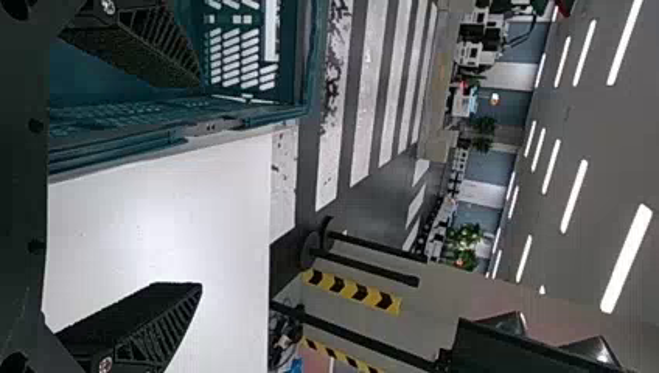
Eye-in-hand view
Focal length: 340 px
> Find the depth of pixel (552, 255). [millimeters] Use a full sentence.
The estimated depth of pixel (552, 255) from the camera is 5918 mm.
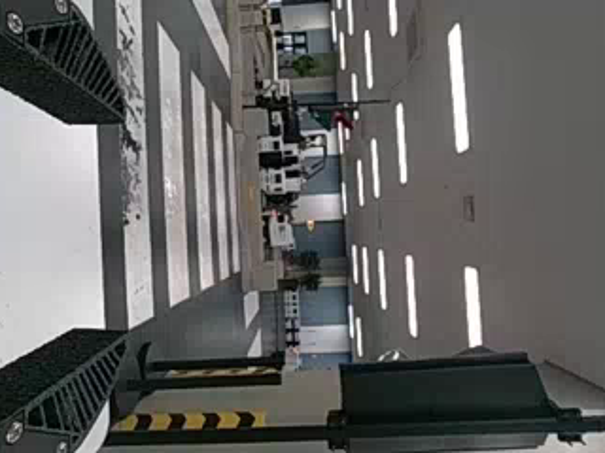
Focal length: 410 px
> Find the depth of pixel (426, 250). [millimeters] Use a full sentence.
The estimated depth of pixel (426, 250) from the camera is 5642 mm.
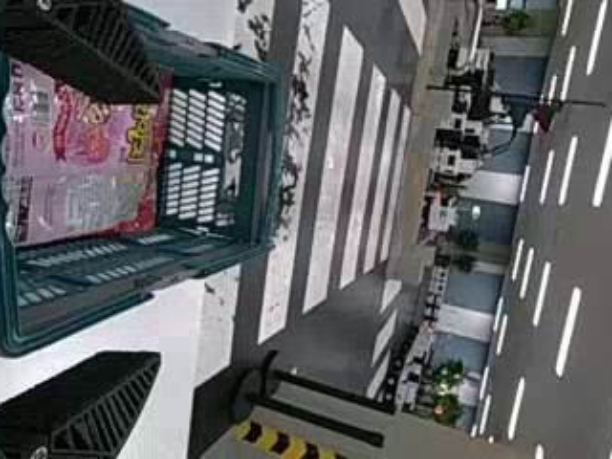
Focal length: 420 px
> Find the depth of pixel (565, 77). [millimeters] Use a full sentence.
The estimated depth of pixel (565, 77) from the camera is 9145 mm.
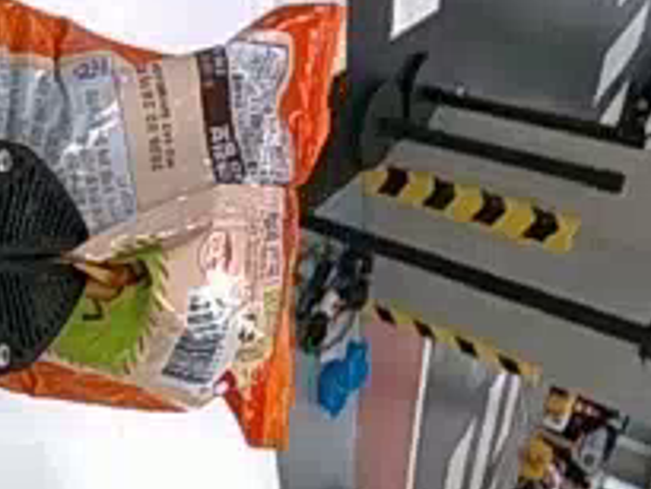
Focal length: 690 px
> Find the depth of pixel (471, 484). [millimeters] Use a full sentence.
The estimated depth of pixel (471, 484) from the camera is 7812 mm.
